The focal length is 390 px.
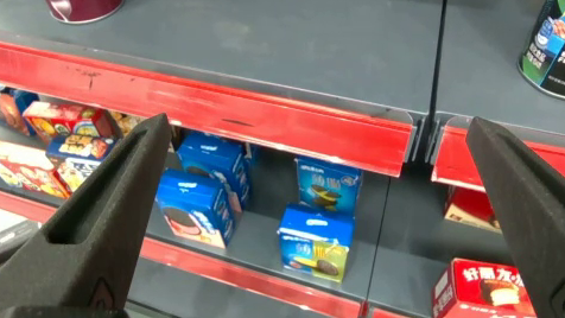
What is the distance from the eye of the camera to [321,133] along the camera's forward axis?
11.22 inches

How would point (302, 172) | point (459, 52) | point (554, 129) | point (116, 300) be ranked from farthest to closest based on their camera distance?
point (302, 172)
point (459, 52)
point (554, 129)
point (116, 300)

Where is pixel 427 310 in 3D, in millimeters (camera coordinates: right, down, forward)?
(223, 231, 596)

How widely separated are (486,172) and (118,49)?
1.017 feet

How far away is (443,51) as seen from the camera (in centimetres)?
29.8

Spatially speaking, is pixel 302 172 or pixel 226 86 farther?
pixel 302 172

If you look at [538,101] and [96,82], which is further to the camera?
[96,82]

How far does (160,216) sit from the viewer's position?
71.5cm

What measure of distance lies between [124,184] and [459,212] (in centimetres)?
66.7

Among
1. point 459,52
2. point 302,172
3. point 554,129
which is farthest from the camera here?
point 302,172

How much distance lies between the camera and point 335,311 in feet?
2.125

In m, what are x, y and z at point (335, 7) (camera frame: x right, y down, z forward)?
(0.049, -0.139, 0.348)

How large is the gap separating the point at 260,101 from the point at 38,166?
0.594 meters

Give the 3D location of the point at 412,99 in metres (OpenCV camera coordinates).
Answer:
(0.093, -0.043, 0.271)

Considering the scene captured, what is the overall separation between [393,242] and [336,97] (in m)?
0.454

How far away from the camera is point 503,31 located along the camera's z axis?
0.309 meters

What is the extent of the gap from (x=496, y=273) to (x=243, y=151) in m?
0.421

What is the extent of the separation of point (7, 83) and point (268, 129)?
265mm

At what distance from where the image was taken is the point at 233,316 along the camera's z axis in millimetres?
837

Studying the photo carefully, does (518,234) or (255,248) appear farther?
(255,248)

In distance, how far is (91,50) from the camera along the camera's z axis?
33.1 cm

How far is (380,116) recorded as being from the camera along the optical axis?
272 millimetres

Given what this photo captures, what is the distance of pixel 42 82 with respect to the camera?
353 millimetres
